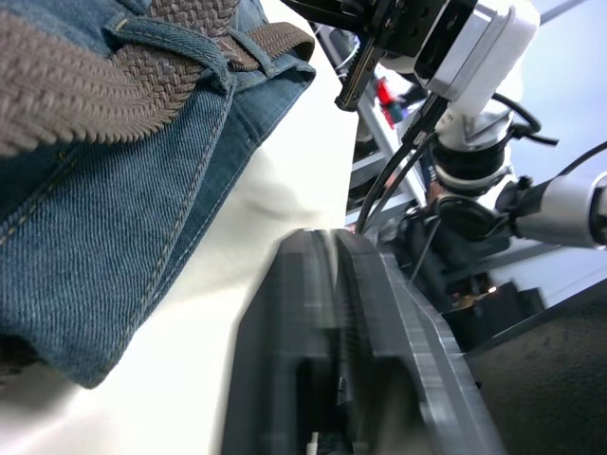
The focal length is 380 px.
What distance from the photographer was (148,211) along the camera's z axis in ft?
0.385

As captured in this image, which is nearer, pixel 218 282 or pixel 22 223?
pixel 22 223

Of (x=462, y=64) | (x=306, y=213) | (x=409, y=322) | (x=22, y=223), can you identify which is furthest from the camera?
(x=306, y=213)

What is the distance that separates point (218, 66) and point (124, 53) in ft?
0.106

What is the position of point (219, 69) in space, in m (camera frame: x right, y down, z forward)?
(-0.030, -0.060, 0.140)

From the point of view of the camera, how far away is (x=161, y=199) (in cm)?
12.1

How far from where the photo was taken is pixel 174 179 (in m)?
0.125

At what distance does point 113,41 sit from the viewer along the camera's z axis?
13.0cm

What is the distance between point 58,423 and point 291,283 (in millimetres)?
82

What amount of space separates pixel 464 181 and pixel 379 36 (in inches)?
8.01

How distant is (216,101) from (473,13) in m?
0.112

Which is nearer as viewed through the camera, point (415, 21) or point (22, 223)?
point (22, 223)

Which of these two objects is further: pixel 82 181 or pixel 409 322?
pixel 82 181

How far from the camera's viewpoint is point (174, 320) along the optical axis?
14.3 cm

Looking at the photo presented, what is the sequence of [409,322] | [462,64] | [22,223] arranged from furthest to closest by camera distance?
[462,64], [22,223], [409,322]

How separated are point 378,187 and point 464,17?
152 mm

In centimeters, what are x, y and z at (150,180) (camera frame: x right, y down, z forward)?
(-4.8, -1.5, 12.1)

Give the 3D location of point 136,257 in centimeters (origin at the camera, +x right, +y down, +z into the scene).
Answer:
(-4.9, 0.9, 11.2)

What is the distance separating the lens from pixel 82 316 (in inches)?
3.85

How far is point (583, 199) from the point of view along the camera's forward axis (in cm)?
30.6

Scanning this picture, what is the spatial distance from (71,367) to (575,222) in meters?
0.364

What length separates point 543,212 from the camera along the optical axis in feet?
1.075

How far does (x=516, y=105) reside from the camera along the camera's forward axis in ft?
0.844
